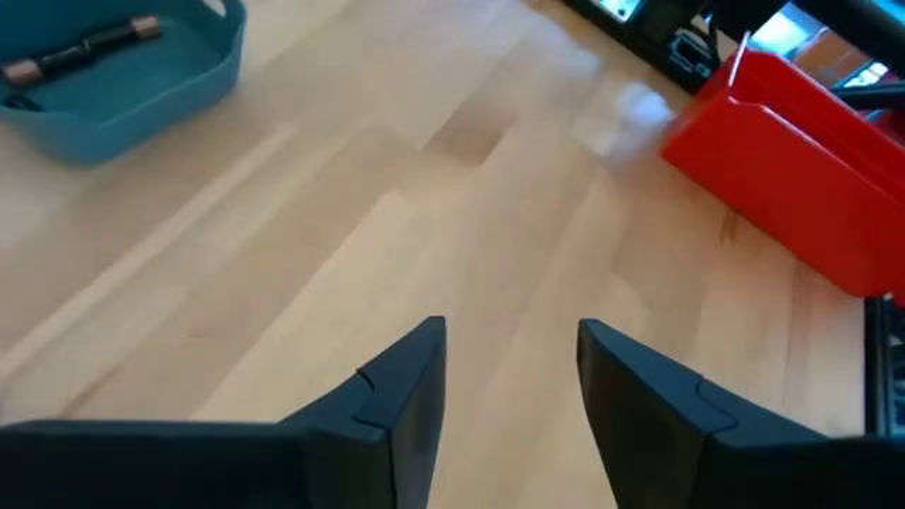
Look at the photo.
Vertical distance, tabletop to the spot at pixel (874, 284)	2.6 cm
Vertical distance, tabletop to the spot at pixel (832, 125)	8.4 cm
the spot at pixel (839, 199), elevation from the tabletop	7.5 cm
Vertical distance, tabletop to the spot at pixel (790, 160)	7.8 cm
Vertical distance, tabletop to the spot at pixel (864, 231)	6.4 cm
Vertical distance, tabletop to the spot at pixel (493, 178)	0.0 cm
